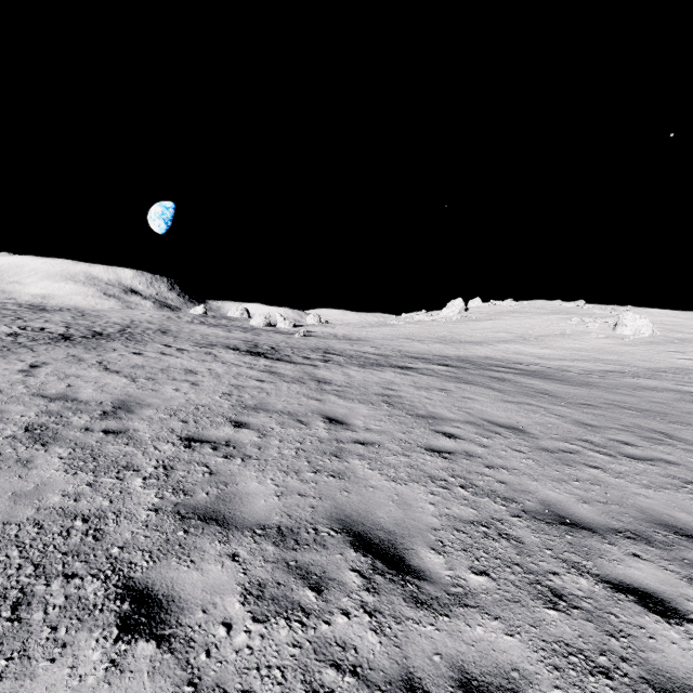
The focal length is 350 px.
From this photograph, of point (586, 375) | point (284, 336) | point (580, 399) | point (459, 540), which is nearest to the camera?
point (459, 540)

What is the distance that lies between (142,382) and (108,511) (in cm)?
620

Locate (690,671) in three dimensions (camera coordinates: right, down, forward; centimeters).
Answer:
(238, 225, 240)

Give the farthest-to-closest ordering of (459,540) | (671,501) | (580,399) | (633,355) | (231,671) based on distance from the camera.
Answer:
(633,355)
(580,399)
(671,501)
(459,540)
(231,671)

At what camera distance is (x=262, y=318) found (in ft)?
164

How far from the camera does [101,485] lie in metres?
3.96

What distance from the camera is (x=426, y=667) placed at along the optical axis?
224 centimetres

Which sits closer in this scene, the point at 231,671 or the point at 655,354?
the point at 231,671

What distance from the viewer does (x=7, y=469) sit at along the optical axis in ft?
13.4

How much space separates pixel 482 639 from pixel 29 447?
18.9 ft

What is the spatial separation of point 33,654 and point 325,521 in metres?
2.33

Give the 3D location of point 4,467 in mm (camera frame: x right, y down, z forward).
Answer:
(-4079, 1441, 4137)

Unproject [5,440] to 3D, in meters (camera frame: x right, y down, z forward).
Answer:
(-4.78, 1.31, 4.86)

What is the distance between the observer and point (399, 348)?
29031 mm

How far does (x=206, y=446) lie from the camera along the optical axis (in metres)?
5.33

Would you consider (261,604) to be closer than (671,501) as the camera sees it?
Yes

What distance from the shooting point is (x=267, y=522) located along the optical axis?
3.59 metres

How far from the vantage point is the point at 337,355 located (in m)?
19.6

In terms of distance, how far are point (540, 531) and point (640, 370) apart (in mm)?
23147

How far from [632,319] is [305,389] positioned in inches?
1495

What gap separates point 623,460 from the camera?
656cm

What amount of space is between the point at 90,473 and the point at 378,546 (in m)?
3.53

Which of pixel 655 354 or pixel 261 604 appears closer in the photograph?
pixel 261 604
